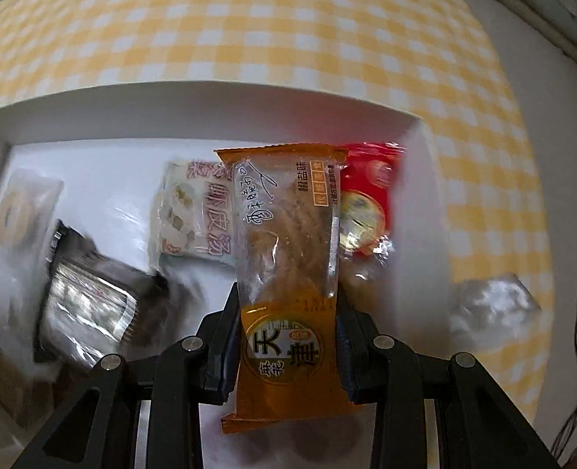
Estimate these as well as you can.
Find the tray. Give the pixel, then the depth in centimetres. <200, 102>, 11.2cm
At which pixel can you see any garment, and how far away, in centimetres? No garment in this image
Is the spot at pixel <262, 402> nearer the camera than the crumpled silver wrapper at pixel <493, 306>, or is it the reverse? The spot at pixel <262, 402>
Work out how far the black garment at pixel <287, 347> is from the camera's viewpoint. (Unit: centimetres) Not in this picture
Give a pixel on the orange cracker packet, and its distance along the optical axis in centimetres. <288, 265>, 9.1cm
